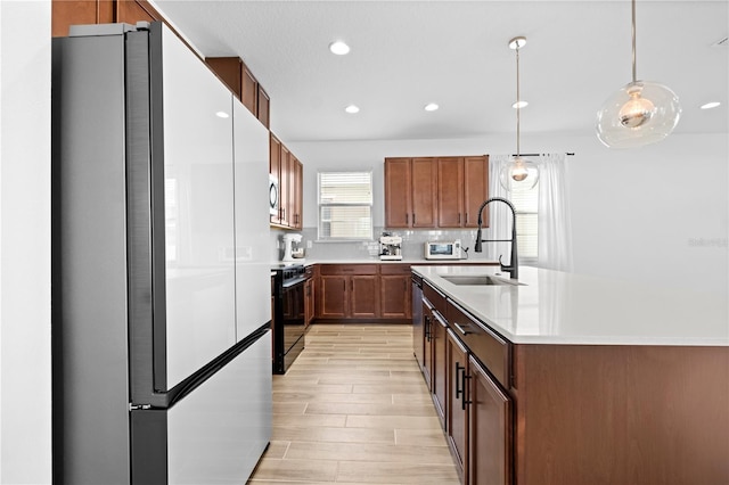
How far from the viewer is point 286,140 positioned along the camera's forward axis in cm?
536

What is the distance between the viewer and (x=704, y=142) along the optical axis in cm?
522

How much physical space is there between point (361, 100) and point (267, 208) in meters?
2.49

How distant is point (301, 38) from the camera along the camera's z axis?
2668 mm

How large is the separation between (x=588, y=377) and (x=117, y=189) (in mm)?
1385

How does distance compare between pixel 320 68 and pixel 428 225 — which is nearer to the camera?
pixel 320 68

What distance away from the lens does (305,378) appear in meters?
2.89

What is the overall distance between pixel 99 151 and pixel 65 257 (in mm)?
310

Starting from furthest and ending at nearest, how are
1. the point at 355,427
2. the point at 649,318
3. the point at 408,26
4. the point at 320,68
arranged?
the point at 320,68, the point at 408,26, the point at 355,427, the point at 649,318

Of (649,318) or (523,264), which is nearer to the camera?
(649,318)

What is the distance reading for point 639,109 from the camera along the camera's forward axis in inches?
73.2

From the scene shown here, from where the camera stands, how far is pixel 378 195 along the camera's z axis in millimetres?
5414

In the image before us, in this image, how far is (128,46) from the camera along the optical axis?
968 millimetres

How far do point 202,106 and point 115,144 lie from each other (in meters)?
0.31

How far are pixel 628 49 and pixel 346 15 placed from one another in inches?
91.9

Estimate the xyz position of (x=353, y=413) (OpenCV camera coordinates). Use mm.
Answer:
(-71, 1122, 2291)

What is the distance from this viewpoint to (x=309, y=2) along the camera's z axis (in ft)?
7.45

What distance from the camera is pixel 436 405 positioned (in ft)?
7.25

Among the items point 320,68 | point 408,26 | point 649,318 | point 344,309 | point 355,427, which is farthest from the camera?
point 344,309

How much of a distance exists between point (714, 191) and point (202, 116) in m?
7.00

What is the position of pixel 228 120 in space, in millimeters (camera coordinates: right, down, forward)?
(-540, -486, 1389)

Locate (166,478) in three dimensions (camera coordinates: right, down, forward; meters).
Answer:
(-0.56, 0.67, 0.99)
